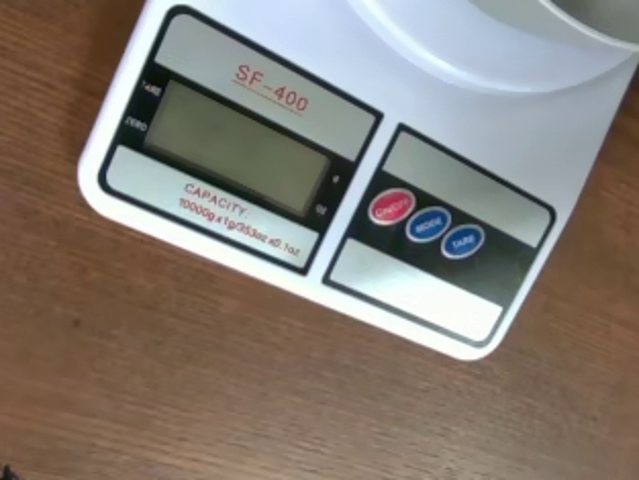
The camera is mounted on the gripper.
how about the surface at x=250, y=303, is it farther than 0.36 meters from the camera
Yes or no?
No.
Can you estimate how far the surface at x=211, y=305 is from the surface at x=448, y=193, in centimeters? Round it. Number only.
9
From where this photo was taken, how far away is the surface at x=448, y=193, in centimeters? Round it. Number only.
22
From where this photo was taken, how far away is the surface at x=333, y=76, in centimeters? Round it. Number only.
20
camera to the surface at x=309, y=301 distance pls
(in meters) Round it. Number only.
0.23
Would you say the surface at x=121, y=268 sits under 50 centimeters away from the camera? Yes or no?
Yes.
